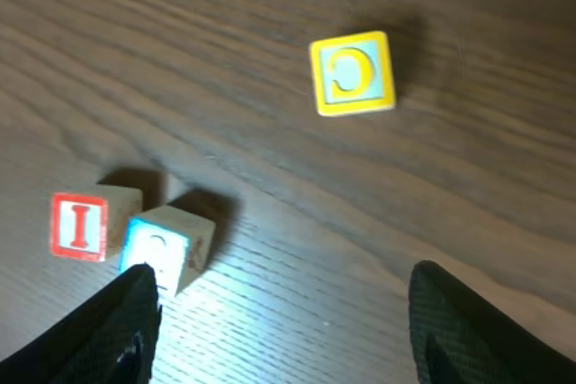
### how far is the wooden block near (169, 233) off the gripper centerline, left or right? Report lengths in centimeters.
In the left-right direction, the wooden block near (169, 233) is displaced from the claw by 4.7 cm to the left.

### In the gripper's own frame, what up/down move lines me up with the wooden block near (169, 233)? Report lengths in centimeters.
The up/down move of the end effector in its own frame that lines it up with the wooden block near (169, 233) is 4.8 cm down.

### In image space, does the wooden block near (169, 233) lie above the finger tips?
Yes.

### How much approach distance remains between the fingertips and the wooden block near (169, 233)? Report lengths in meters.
The approach depth from the fingertips to the wooden block near (169, 233) is about 0.085 m.

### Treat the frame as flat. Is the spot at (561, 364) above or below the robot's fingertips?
The spot at (561, 364) appears below the robot's fingertips in the frame.

